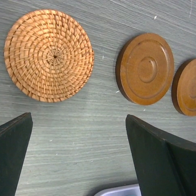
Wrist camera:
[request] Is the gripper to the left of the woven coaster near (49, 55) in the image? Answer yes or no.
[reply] No.
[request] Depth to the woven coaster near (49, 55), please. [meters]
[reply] 0.186
